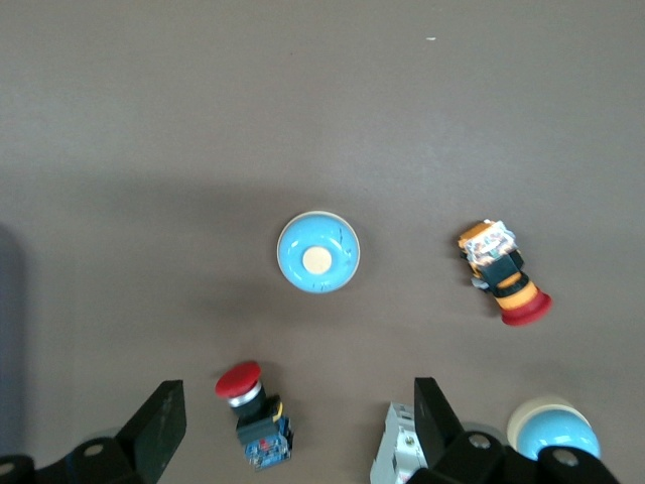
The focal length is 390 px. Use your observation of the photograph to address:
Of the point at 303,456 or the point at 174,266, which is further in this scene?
the point at 303,456

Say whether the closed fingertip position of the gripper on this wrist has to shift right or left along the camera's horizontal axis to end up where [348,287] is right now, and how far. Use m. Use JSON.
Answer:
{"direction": "right", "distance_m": 0.030}

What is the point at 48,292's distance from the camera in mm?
321

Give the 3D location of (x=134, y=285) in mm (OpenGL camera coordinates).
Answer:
(-156, -35, -319)

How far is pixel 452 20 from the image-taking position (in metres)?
0.282

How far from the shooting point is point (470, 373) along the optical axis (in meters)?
0.323

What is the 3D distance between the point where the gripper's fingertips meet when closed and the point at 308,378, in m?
0.172

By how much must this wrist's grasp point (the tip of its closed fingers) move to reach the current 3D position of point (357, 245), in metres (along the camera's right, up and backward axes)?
(0.035, 0.058, -0.124)

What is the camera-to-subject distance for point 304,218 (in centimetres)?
28.6

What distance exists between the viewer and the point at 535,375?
0.323 meters

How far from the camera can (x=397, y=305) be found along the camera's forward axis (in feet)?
1.037

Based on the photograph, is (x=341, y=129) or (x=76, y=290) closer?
(x=341, y=129)

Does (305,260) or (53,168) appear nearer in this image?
(305,260)

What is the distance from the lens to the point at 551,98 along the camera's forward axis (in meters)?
0.288

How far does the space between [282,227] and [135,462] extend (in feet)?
0.696

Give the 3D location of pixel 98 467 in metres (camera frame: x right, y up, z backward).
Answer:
(-0.056, -0.056, -0.096)

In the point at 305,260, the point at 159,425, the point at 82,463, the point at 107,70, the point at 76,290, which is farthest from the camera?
the point at 76,290

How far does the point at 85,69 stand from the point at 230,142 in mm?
123

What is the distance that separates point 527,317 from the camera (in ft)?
0.921

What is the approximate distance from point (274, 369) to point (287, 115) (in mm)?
205

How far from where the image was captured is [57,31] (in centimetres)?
29.0

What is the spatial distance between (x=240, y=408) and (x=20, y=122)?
28.0cm

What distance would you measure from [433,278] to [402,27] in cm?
19.1

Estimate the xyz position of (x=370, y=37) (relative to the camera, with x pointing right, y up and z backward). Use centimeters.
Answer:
(3.4, 15.1, -28.5)

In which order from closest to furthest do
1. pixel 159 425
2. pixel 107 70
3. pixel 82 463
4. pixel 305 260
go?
pixel 82 463, pixel 159 425, pixel 305 260, pixel 107 70

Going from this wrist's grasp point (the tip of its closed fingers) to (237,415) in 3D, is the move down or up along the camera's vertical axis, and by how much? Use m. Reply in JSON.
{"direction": "down", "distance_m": 0.075}

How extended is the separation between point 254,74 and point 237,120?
3.6 cm
